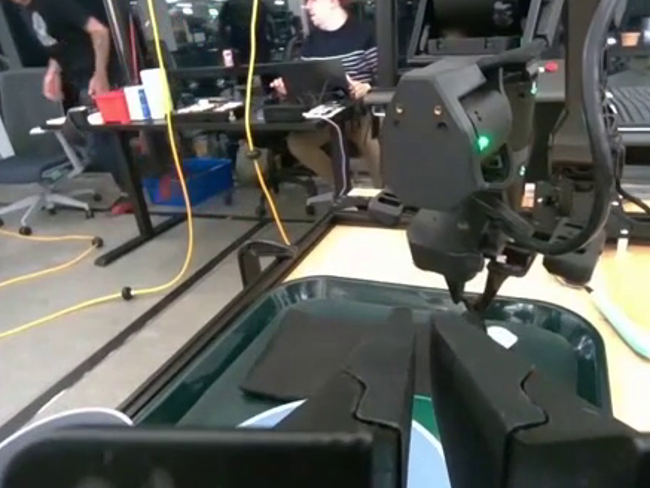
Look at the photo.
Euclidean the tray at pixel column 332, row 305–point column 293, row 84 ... 1995 mm
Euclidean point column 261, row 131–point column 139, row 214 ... 1356 mm
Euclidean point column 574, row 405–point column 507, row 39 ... 276 mm
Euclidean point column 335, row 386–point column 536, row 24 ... 279 mm
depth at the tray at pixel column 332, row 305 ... 559 mm
